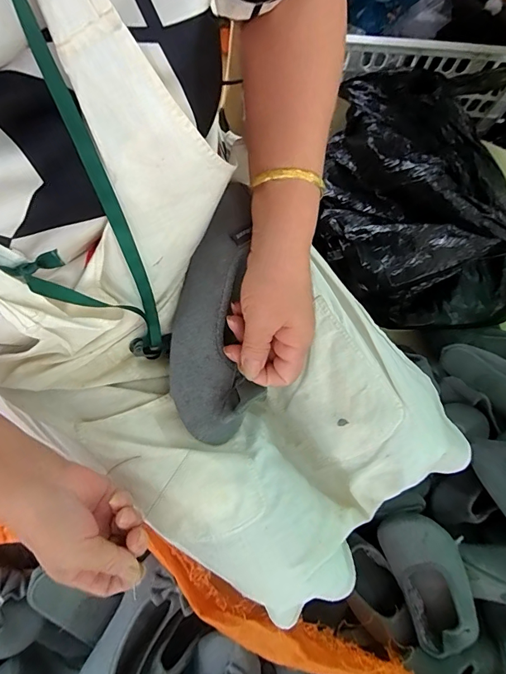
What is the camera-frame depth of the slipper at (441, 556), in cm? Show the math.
Edges: (405, 514), (460, 652)
Real span across the view ≈ 22.1 cm
Apparent span = √((460 − 405)² + (652 − 514)²) = 149 px
Focal length ≈ 390 px
Distance = focal length × real span / apparent span = 390 × 22.1 / 149 = 57.8 cm
